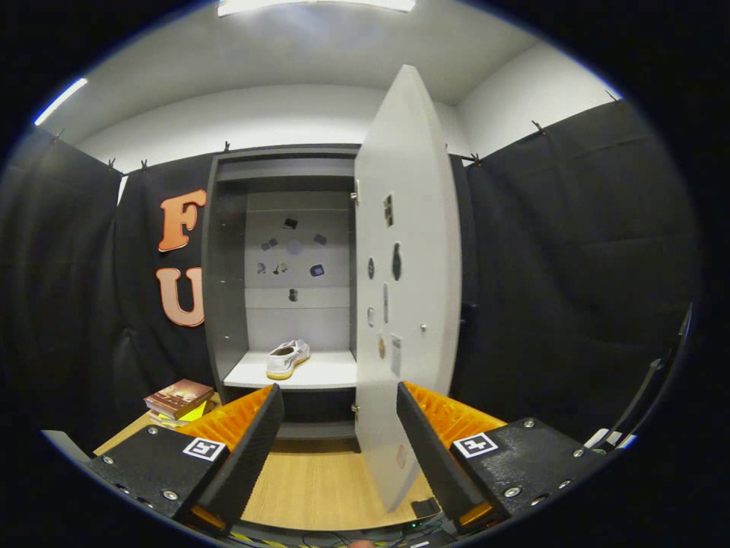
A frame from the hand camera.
**Tell me the distance between the white shelf at (x=318, y=374) and pixel (x=208, y=239).**
approximately 46.1 centimeters

**Tell me the distance between pixel (x=455, y=121) and the shoe cabinet at (x=229, y=266).**
approximately 208.7 centimeters

**Tell me the distance between pixel (x=219, y=330) and pixel (x=313, y=332).**
approximately 34.9 centimeters

**Tell me the distance between pixel (x=373, y=446) and pixel (x=315, y=291).**
approximately 57.1 centimeters

**Do you think pixel (x=208, y=239) or the white shelf at (x=318, y=374) is closer to the camera?**
pixel (x=208, y=239)

